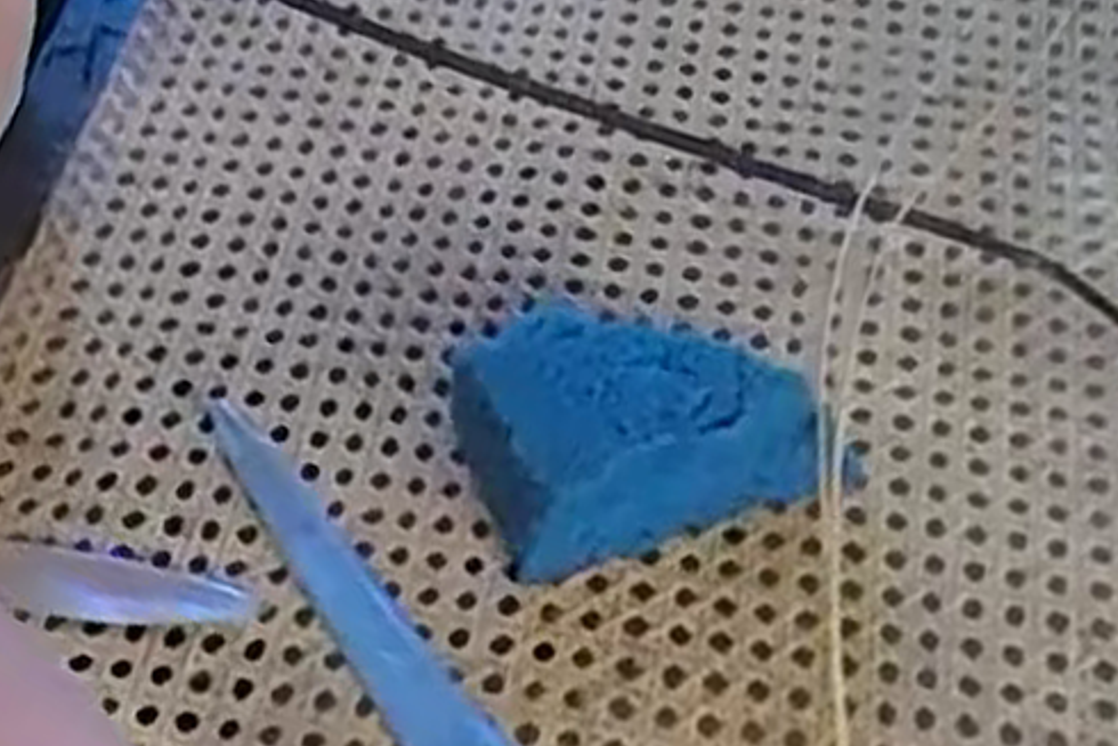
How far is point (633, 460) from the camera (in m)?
0.525
